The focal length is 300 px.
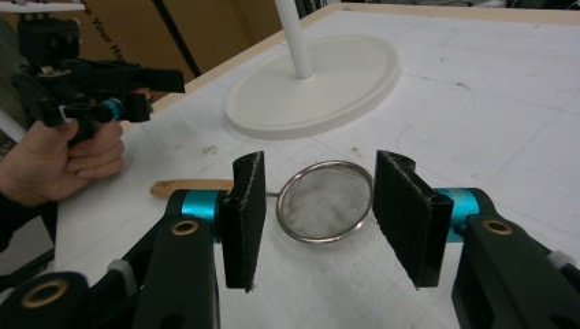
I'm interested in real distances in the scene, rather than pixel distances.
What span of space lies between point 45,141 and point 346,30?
40.0cm

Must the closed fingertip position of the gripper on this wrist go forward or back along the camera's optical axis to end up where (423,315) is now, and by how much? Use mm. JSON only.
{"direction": "forward", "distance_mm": 34}

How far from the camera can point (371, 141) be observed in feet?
0.82

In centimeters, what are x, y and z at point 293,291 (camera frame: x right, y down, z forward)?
(0.2, 7.6, 17.6)

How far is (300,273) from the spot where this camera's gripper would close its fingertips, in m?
0.09

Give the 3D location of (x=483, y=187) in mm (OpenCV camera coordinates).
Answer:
(122, 15, 187)

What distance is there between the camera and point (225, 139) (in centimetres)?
32.7

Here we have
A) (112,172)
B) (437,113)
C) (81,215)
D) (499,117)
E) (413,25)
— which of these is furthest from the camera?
(413,25)

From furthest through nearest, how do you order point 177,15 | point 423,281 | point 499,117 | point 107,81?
point 177,15, point 107,81, point 499,117, point 423,281

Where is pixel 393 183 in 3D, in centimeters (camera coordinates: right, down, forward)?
(3.1, 0.6, 8.9)

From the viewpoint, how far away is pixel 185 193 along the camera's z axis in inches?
3.25

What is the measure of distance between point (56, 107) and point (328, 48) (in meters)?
0.30

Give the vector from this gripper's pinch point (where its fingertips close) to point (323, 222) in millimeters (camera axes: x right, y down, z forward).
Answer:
(14, 34, 93)

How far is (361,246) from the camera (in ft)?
0.60

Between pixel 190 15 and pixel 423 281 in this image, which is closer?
pixel 423 281

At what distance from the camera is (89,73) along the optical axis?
0.922ft

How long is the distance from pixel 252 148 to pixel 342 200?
0.12 meters

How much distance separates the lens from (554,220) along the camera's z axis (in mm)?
159

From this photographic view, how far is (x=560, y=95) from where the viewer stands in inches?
8.75

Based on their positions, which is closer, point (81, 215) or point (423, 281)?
point (423, 281)

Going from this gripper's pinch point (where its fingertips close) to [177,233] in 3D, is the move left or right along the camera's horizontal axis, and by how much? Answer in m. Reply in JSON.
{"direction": "left", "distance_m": 0.034}

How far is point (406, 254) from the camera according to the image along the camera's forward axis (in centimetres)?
8.2

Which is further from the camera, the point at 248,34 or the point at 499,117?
the point at 248,34

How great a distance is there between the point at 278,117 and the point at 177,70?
0.372 feet

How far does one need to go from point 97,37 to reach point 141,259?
1.87 m

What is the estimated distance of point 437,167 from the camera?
0.687ft

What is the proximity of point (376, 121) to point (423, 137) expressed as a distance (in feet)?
0.15
